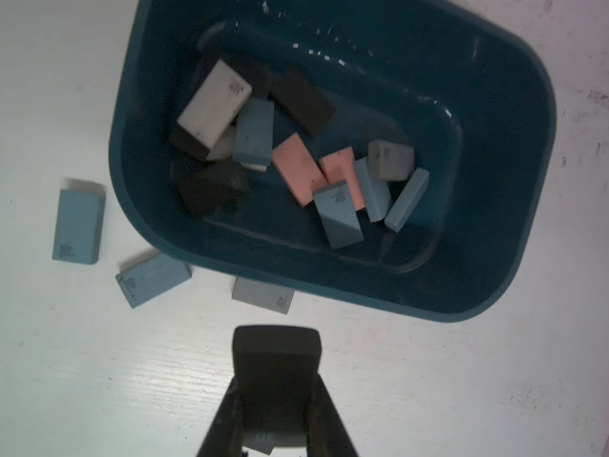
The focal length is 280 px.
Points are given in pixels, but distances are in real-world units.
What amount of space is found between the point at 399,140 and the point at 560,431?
1.063ft

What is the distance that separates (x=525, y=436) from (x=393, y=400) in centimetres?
15.2

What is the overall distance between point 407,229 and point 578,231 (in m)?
0.18

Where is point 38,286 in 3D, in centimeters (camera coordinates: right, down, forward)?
(-18.2, 3.7, 17.3)

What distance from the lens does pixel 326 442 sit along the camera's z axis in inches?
2.61

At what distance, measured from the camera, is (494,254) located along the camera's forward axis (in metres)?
0.20

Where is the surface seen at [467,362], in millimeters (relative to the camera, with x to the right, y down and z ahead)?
(147, 115, 270)

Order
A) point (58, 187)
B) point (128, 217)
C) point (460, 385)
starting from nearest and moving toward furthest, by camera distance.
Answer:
point (128, 217) < point (58, 187) < point (460, 385)

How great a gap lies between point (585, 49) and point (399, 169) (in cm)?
22.1

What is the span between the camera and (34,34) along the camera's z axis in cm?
16.3

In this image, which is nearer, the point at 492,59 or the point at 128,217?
the point at 128,217

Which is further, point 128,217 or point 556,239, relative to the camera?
point 556,239

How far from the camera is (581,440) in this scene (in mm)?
315

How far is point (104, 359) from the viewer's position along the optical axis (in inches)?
7.37

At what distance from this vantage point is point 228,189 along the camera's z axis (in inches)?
7.30

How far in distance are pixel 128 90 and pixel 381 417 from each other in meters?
0.29

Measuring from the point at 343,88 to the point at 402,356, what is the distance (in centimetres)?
21.3

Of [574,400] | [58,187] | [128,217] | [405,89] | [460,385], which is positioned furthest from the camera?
[574,400]

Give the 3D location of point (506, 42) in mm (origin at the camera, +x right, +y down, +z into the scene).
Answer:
(117, -102, 177)

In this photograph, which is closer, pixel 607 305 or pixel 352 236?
pixel 352 236

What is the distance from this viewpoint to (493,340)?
27.5 centimetres

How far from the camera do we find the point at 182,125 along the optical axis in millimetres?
162

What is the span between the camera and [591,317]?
0.30 m
